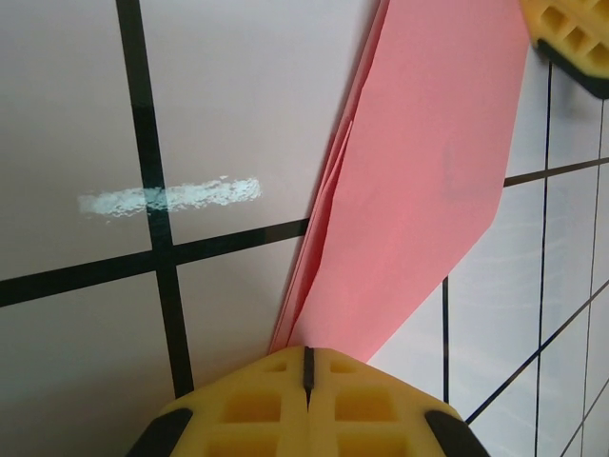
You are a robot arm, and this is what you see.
Is the surface at (134, 144) located more distant from the camera compared to the paper near (419, 190)? Answer yes or no.
=> No
Estimate the distance from the camera to the surface at (486, 141). I need it in millimetres. Use a full sentence.
=> From the viewpoint of this photo, the surface at (486, 141) is 149 millimeters away.
What's the depth of the surface at (134, 290) in this frame? I need it in millimetres. Use a full sentence.
=> Seen from the camera, the surface at (134, 290) lies at a depth of 69 millimeters.
The surface at (134, 144) to the surface at (134, 290), how far? I need it in millimetres. Use a full sentence.
=> The real-world distance between the surface at (134, 144) and the surface at (134, 290) is approximately 27 millimeters.
Guess how far the surface at (488, 322) is from the lens. I need it in millimetres. Use a full sentence.
=> The surface at (488, 322) sits 166 millimeters from the camera.
Estimate the distance from the camera to the surface at (535, 288). I need it in millimetres. Use a full sentence.
=> The surface at (535, 288) has a depth from the camera of 199 millimeters.
depth from camera for the surface at (579, 88)
I need it in millimetres. Use a full sentence.
=> The surface at (579, 88) appears at a camera distance of 214 millimeters.
Can you tell how far the surface at (324, 301) is from the camera? I need it in millimetres. Use a full sentence.
=> The surface at (324, 301) sits 101 millimeters from the camera.
